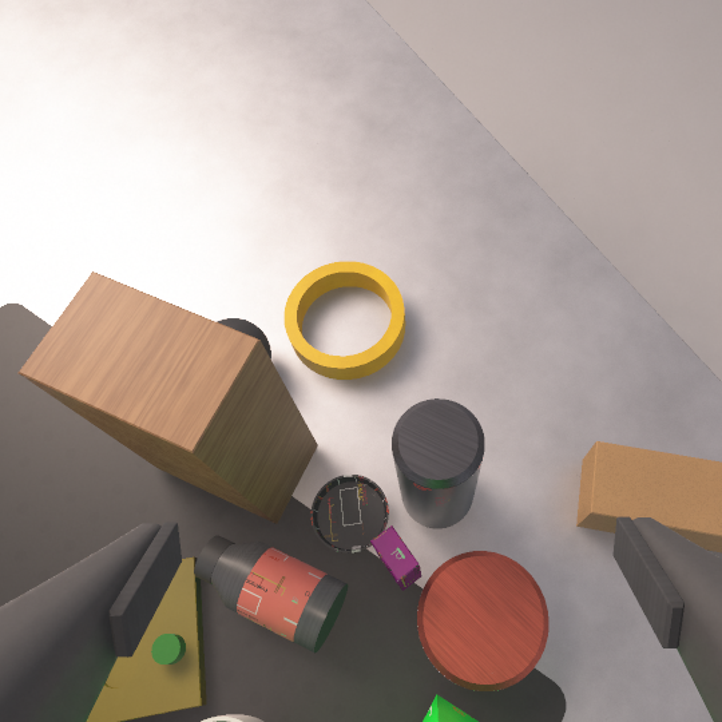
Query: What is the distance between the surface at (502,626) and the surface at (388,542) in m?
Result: 0.092
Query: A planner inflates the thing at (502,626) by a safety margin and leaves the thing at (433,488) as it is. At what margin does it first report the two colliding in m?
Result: 0.024
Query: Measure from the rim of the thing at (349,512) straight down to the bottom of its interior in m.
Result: 0.008
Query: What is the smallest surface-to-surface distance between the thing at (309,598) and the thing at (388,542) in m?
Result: 0.028
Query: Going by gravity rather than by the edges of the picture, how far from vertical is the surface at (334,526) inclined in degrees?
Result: 90
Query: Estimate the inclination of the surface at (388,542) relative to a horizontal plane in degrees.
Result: 0
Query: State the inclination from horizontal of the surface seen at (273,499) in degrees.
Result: 90
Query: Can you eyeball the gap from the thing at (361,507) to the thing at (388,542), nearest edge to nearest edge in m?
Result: 0.007
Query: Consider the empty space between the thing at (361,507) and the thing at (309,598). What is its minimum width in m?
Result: 0.018
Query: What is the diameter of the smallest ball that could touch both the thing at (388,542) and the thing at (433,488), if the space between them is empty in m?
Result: 0.019
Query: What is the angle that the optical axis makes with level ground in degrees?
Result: 65
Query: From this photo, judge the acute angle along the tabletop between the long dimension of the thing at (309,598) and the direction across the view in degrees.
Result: 26
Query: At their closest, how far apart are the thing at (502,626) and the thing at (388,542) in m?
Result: 0.007
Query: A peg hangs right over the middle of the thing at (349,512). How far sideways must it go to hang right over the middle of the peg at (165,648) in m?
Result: 0.147
